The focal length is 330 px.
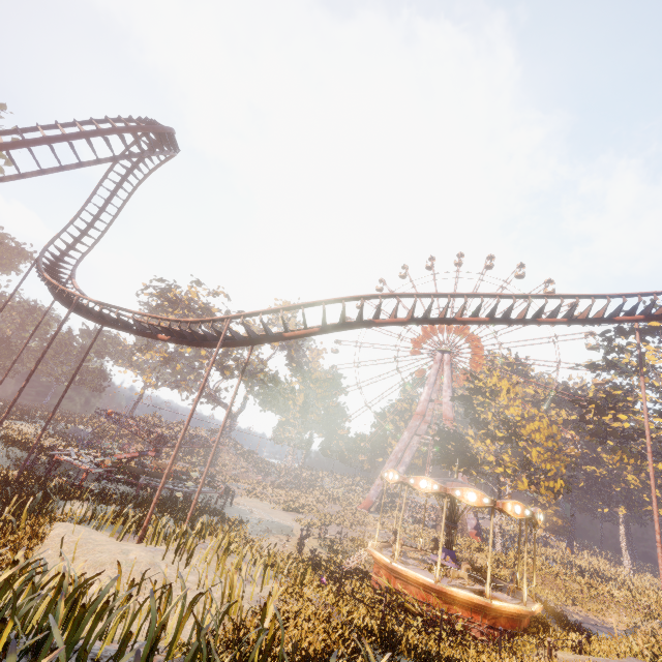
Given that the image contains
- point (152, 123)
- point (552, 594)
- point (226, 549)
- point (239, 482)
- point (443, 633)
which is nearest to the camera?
point (226, 549)

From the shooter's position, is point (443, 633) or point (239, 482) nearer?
point (443, 633)

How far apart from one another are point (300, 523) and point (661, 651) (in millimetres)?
19919

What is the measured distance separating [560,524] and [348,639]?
63.6 m

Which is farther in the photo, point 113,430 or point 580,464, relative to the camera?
point 580,464

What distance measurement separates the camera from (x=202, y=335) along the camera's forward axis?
17.6 m

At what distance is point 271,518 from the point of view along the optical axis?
2448cm

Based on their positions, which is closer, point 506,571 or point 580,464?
point 506,571

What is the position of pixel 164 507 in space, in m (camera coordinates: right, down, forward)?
(-9.53, 10.12, 19.00)

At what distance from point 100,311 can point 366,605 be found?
1934cm

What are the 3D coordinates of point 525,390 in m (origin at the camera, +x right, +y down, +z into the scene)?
(46.28, 14.12, 78.56)

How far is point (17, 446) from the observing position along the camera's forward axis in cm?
2119

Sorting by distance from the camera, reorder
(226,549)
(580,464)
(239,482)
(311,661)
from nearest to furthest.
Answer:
(311,661) < (226,549) < (239,482) < (580,464)

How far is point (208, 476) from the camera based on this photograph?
24422mm

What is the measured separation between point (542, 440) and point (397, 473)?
24.5 m

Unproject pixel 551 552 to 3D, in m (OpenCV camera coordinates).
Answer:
(33.69, 33.85, 50.50)

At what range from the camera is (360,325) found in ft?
52.5

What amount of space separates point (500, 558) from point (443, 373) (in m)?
29.9

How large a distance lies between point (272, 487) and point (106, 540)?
3752 centimetres

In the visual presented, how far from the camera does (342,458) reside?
73250 millimetres

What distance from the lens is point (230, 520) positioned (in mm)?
18828

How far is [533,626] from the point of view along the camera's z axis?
14031 millimetres

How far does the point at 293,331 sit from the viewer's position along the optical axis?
1683cm
